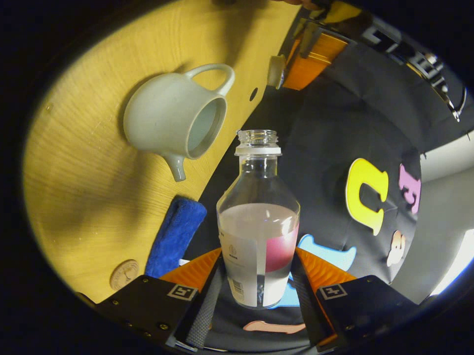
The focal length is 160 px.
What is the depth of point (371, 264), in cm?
51.0
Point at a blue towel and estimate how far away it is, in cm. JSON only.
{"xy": [187, 211], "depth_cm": 30.1}
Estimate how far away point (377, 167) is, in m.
0.566
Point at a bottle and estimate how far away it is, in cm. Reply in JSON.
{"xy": [257, 205], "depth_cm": 9.1}
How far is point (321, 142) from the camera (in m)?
0.548
